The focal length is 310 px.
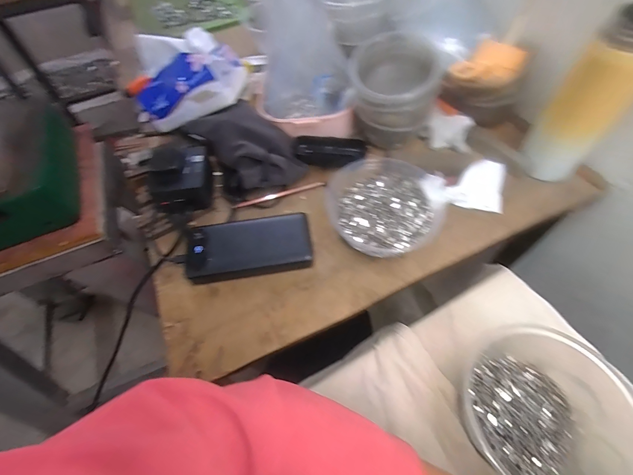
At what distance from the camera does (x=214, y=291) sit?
379 millimetres

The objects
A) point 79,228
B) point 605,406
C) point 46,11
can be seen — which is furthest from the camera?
point 46,11

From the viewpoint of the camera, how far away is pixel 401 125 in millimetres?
449

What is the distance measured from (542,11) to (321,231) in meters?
0.395

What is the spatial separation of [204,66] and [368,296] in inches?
14.26

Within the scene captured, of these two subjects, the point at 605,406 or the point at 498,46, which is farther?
the point at 498,46

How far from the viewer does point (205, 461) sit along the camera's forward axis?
0.172 m

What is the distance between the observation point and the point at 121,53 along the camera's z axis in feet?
2.330

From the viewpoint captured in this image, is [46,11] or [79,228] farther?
[46,11]

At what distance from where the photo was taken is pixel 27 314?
1.205 m

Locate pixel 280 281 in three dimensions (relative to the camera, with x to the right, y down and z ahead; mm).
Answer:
(-44, 53, 376)

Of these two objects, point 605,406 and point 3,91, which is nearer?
point 605,406

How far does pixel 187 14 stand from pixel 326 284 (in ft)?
2.540

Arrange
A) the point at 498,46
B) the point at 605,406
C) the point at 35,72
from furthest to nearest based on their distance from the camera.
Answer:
the point at 35,72 → the point at 498,46 → the point at 605,406

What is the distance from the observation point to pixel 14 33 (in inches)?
48.81

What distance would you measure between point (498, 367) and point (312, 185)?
323 millimetres

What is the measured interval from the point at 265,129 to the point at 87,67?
7.555 feet

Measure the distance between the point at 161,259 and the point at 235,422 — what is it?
264mm

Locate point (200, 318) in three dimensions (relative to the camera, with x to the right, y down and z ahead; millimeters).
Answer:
(-134, 94, 359)

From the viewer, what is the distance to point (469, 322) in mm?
365

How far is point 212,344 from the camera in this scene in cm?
34.3

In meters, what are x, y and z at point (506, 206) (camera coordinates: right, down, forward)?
(0.257, -0.042, 0.419)

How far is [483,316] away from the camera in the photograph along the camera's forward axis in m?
0.367
